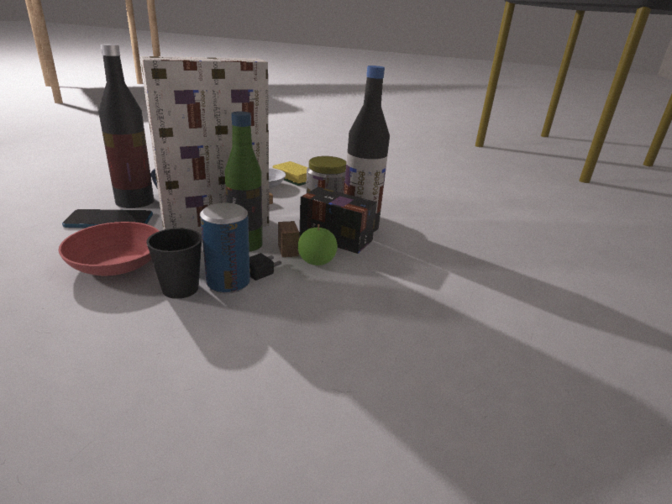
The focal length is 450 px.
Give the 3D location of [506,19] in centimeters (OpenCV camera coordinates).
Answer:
(50.9, -69.5, 133.9)

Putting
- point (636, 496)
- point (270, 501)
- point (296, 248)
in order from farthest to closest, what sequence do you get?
1. point (296, 248)
2. point (636, 496)
3. point (270, 501)

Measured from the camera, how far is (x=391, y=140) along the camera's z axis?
1.524 m

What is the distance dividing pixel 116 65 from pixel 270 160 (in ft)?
1.621

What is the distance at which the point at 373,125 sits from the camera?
2.584 feet

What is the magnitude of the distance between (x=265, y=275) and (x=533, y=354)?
40.5 centimetres

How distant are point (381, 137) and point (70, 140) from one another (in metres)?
0.986

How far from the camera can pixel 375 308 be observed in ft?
2.168

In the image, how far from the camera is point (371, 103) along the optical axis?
0.782 meters

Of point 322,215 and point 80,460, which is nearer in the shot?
point 80,460

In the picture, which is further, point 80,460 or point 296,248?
point 296,248

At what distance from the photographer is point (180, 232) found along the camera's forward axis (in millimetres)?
664

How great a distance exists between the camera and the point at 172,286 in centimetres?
63.6

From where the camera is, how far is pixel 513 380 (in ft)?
1.795

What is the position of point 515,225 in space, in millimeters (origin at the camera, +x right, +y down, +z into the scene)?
(386, -57, 962)

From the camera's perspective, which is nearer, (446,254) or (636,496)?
(636,496)

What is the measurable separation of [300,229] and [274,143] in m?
0.645

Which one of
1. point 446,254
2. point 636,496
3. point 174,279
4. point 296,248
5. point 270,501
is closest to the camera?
point 270,501

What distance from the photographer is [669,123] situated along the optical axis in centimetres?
138.1

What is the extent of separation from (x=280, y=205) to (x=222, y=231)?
1.208 ft

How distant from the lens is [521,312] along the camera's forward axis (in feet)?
2.217

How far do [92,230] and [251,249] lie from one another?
262mm

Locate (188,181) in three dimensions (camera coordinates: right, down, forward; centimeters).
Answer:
(-25.4, -12.2, 77.1)
